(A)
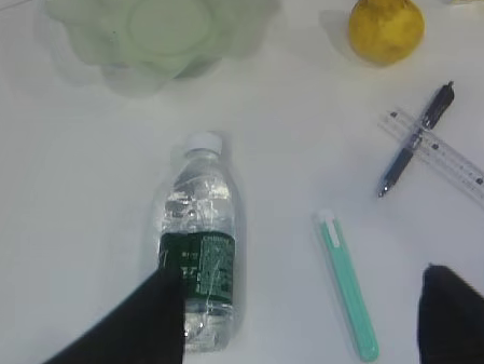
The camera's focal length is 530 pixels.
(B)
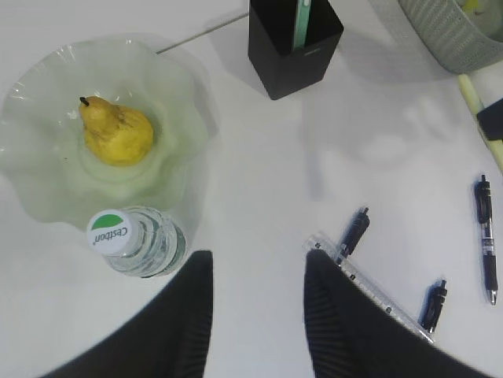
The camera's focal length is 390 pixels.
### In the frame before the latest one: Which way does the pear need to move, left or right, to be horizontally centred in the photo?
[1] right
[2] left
2

